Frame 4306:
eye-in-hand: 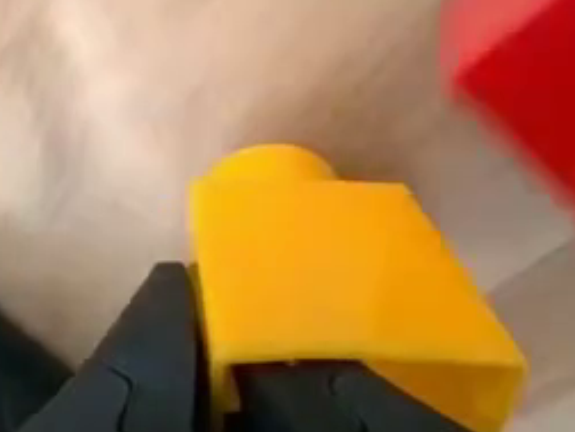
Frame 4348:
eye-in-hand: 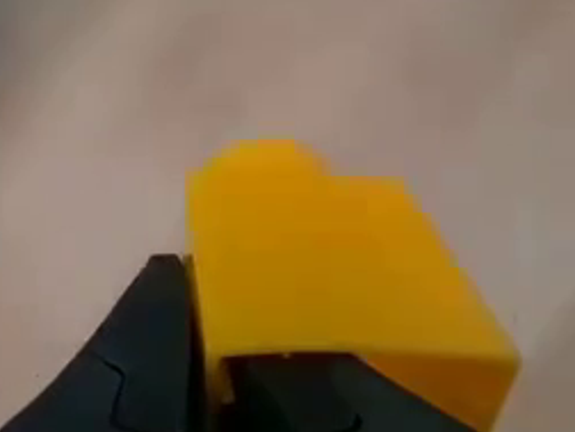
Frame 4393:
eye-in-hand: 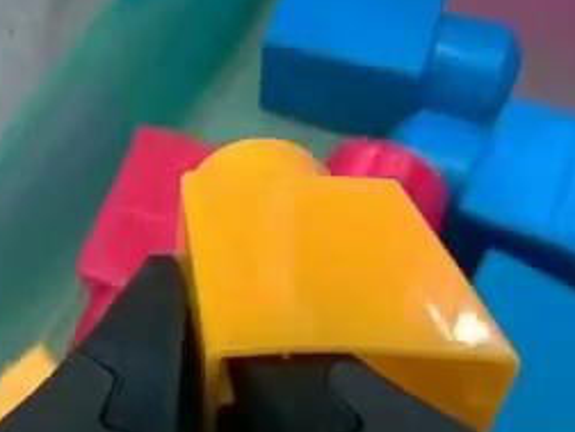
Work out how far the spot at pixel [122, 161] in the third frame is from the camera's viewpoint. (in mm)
177 millimetres or so.

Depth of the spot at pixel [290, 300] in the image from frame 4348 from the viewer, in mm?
Close to 83 millimetres.

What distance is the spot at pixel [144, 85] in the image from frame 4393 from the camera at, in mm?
Close to 174 millimetres.

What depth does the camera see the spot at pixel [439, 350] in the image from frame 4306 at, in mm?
Depth: 78 millimetres.

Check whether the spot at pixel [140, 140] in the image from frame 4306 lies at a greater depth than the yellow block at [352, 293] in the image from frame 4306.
yep

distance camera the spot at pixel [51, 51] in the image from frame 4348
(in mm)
Around 188 millimetres.

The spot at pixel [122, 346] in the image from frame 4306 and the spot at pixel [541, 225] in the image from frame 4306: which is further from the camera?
The spot at pixel [541, 225] in the image from frame 4306, I'd say.

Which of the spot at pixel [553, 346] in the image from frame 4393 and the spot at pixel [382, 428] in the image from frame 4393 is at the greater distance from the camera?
The spot at pixel [553, 346] in the image from frame 4393 is further away.

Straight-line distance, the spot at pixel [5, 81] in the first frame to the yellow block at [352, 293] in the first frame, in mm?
They're about 85 millimetres apart.

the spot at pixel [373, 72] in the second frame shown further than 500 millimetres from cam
nope

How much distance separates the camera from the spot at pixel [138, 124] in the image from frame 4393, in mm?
Roughly 178 millimetres.

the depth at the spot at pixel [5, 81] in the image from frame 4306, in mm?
134 millimetres.

